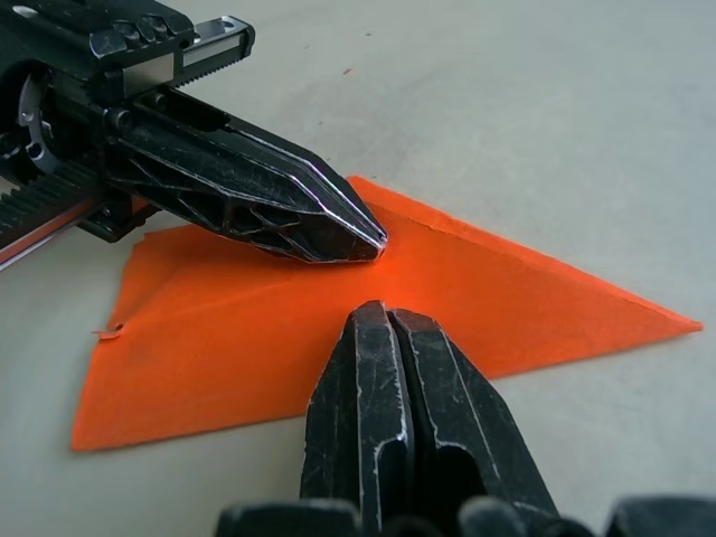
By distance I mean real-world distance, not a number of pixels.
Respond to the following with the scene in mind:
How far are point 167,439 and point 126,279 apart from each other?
0.065m

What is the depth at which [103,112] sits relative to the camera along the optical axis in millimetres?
106

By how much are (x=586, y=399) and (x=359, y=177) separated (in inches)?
3.81

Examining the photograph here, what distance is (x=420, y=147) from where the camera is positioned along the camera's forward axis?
0.154 meters

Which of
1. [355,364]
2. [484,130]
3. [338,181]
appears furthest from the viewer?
[484,130]

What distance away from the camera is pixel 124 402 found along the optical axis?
11.2cm

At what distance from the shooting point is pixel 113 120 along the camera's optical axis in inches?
4.20

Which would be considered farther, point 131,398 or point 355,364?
point 131,398

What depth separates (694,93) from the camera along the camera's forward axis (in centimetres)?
13.7

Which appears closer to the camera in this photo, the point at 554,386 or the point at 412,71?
the point at 554,386

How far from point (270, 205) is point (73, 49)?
2.18 inches

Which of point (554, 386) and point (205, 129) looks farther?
point (205, 129)

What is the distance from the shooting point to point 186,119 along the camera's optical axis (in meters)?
0.117

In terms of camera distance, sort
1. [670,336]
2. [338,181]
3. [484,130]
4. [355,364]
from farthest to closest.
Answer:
[484,130] > [338,181] > [670,336] > [355,364]

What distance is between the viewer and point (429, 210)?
0.134 metres

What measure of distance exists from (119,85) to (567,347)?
0.389 ft

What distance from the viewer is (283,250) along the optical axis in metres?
0.121

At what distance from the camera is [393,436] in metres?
0.057

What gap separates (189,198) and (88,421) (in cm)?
6.4

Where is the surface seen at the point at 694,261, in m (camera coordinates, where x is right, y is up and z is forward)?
(0.081, 0.001, 0.103)

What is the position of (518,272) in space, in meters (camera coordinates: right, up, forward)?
(0.038, -0.002, 0.102)

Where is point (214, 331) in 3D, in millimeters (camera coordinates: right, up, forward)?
(-38, -18, 115)

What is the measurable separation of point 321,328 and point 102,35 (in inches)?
3.36
